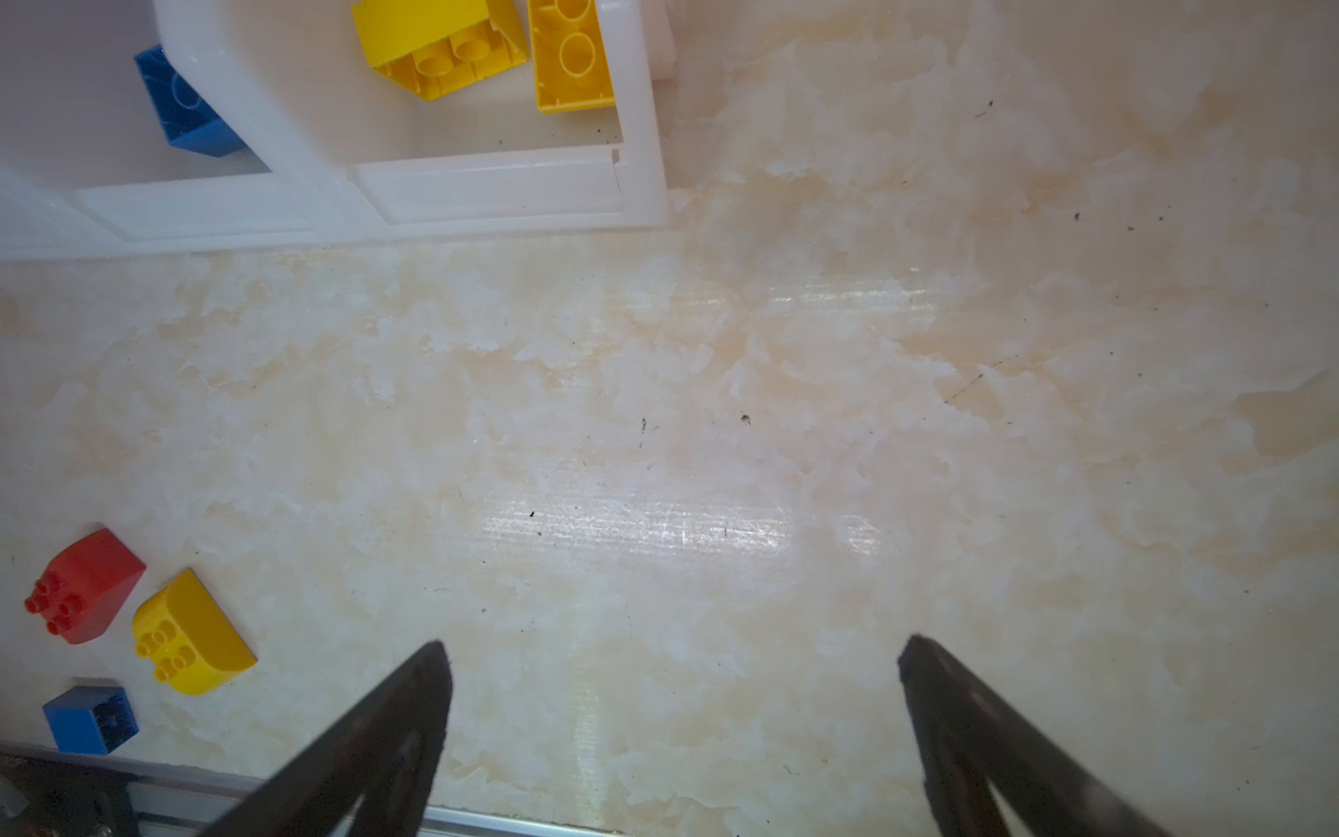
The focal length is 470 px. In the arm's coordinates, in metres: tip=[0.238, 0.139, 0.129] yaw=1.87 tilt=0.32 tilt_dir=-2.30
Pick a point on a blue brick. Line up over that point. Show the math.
Blue brick: at (192, 126)
Where the gripper would land: (715, 466)
Offset right in the picture ≈ -0.214 m
Offset up in the picture ≈ 0.135 m
Picture right, in the arm's axes = (cos(yaw), sin(yaw)) = (cos(1.87), sin(1.87)) = (-0.295, 0.956)
Picture up, in the arm's axes = (-sin(yaw), cos(yaw)) = (-0.956, -0.295)
Move = offset right × picture right + offset up × picture up = -0.214 × (-0.295, 0.956) + 0.135 × (-0.956, -0.295) = (-0.066, -0.244) m
Target = tip + move = (0.238, 0.139) + (-0.066, -0.244) = (0.172, -0.105) m
Distance to move = √((-0.066)² + (-0.244)²) = 0.253 m
Already lined up (within 0.02 m)? 0.253 ≥ 0.02, so no
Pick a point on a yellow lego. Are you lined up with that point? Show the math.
Yellow lego: at (188, 637)
Where the gripper would land: (715, 466)
Offset right in the picture ≈ -0.285 m
Offset up in the picture ≈ -0.098 m
Picture right, in the arm's axes = (cos(yaw), sin(yaw)) = (cos(1.87), sin(1.87)) = (-0.295, 0.956)
Picture up, in the arm's axes = (-sin(yaw), cos(yaw)) = (-0.956, -0.295)
Move = offset right × picture right + offset up × picture up = -0.285 × (-0.295, 0.956) + (-0.098) × (-0.956, -0.295) = (0.178, -0.244) m
Target = tip + move = (0.238, 0.139) + (0.178, -0.244) = (0.416, -0.105) m
Distance to move = √(0.178² + (-0.244)²) = 0.302 m
Lined up (within 0.02 m)? 0.302 ≥ 0.02, so no
